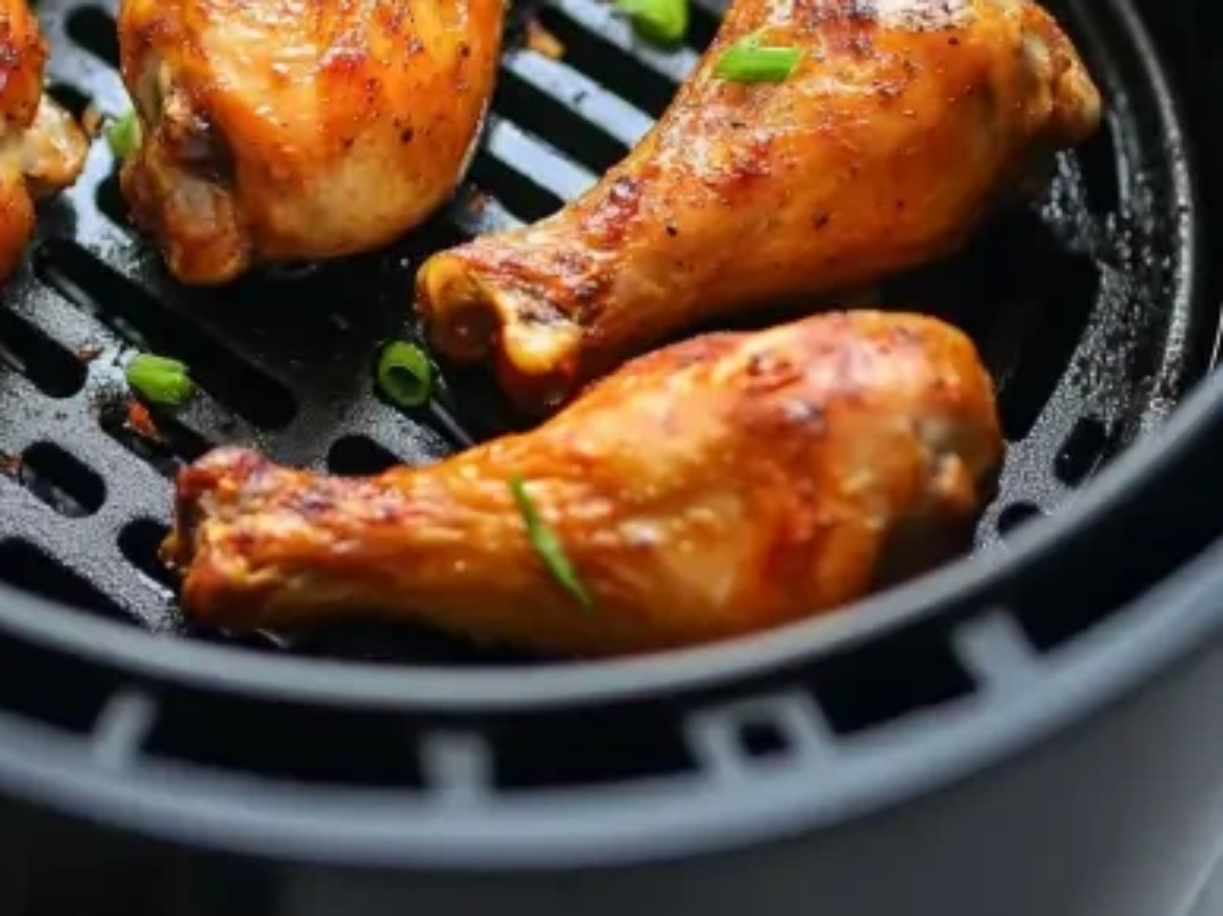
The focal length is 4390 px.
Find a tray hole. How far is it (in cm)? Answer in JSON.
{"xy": [285, 743], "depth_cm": 53.8}
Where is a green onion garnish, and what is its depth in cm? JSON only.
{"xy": [548, 544], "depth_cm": 58.3}
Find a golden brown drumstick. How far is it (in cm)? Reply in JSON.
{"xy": [627, 503], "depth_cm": 58.4}
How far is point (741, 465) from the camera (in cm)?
58.0
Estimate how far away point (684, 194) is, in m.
0.63
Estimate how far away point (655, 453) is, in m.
0.58
